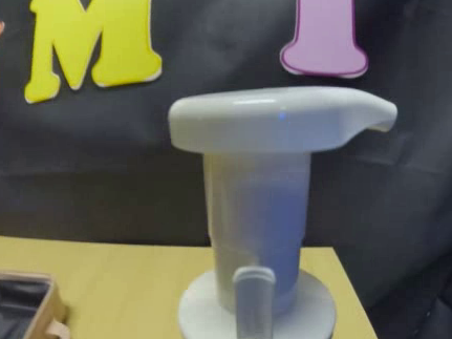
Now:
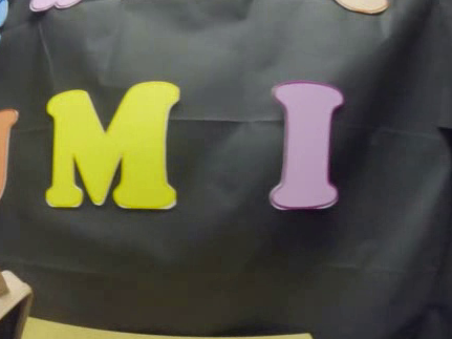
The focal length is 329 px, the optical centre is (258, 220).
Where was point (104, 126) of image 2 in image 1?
[85, 5]
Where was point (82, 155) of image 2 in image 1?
[61, 40]
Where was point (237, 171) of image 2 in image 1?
[236, 27]
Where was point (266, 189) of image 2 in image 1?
[275, 47]
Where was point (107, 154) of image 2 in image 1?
[86, 32]
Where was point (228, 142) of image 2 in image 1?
out of view
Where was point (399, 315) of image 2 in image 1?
[440, 233]
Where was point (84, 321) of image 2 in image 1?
[64, 232]
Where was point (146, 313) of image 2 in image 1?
[131, 217]
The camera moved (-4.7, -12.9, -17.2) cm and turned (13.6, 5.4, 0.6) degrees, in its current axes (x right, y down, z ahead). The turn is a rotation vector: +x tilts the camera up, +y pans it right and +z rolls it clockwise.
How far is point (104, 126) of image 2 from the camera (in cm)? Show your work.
In image 1: (85, 5)
Lens distortion: too large to triangulate
Depth ≈ 74.9 cm
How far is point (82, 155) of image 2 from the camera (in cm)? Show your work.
In image 1: (61, 40)
Lens distortion: too large to triangulate
Depth ≈ 75.0 cm
